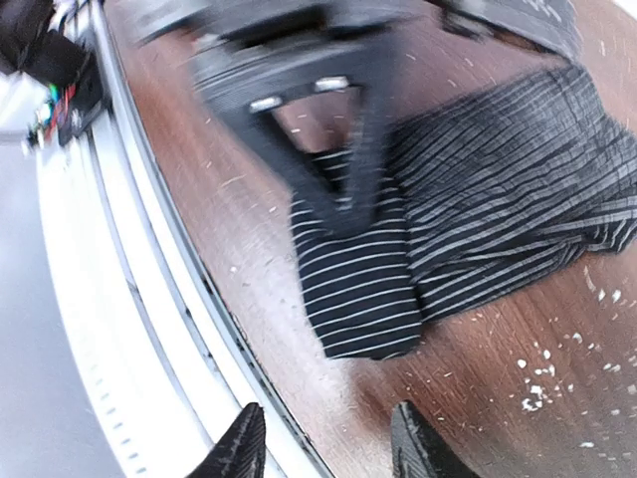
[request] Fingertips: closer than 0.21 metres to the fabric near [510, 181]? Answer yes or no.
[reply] Yes.
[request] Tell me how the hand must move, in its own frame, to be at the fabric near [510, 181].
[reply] Right by 0.072 metres; up by 0.060 metres; forward by 0.055 metres.
